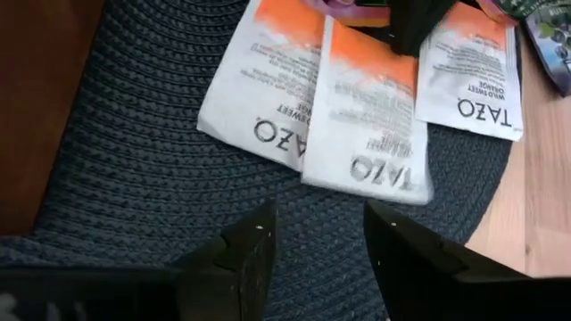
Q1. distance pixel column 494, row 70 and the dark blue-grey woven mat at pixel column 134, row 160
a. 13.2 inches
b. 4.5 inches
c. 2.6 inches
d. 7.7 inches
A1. d

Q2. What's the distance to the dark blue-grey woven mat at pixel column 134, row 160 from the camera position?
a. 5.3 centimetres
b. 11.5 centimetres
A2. b

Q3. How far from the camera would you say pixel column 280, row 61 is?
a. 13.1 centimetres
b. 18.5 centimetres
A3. a

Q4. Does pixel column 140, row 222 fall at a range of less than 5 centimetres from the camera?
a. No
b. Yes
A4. a

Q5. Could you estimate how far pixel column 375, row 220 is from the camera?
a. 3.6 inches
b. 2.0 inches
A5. a

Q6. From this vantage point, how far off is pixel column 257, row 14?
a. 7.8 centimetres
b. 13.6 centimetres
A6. b

